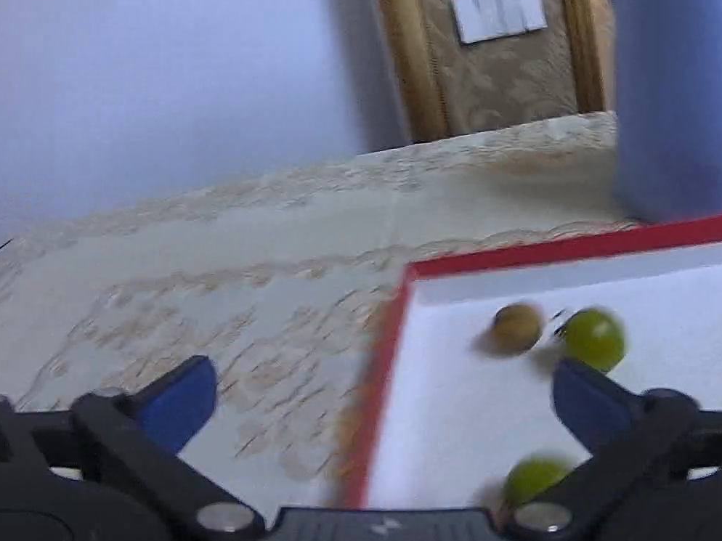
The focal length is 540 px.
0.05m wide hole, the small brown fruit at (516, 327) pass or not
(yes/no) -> yes
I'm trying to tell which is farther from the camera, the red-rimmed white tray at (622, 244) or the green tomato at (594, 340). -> the red-rimmed white tray
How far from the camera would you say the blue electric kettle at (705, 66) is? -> roughly 0.313m
